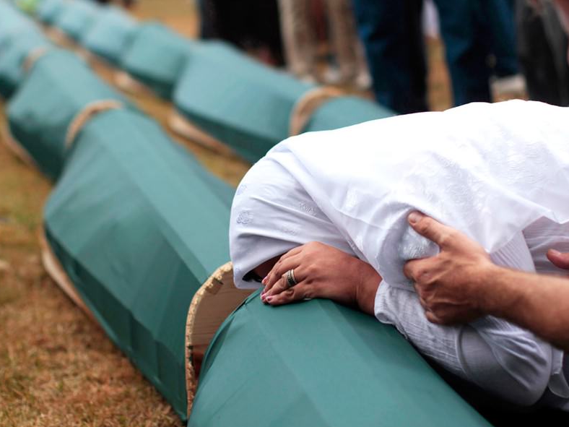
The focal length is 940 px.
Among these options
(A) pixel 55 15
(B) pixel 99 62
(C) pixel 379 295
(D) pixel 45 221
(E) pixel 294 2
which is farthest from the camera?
(A) pixel 55 15

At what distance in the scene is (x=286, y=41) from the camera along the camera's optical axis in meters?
5.47

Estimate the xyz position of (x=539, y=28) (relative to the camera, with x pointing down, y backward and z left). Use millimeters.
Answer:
(-551, -2775, -759)

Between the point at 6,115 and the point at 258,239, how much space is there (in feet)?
9.14

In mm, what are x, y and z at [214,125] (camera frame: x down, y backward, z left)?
(-353, -3749, 282)

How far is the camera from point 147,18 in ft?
32.1

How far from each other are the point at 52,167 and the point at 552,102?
175cm

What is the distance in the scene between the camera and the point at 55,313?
2343 millimetres

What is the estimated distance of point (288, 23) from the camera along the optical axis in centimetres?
525

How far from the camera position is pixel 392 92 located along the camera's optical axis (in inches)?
136

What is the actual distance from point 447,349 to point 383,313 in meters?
0.11

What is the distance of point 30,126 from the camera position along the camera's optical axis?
3555 mm

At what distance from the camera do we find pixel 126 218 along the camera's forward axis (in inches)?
81.4

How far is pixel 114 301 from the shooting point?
199 centimetres

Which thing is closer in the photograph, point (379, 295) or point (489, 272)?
point (489, 272)

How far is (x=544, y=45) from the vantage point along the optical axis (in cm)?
279

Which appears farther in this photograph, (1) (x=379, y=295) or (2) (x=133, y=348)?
(2) (x=133, y=348)

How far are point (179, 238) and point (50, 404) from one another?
42 centimetres

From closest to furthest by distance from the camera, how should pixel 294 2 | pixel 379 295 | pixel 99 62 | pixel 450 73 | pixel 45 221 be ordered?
pixel 379 295, pixel 45 221, pixel 450 73, pixel 294 2, pixel 99 62

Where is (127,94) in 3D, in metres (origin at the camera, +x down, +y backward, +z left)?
(-0.68, -5.32, 0.89)

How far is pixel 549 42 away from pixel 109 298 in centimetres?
153

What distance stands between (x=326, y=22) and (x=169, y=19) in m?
3.15

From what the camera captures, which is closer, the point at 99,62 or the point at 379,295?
the point at 379,295
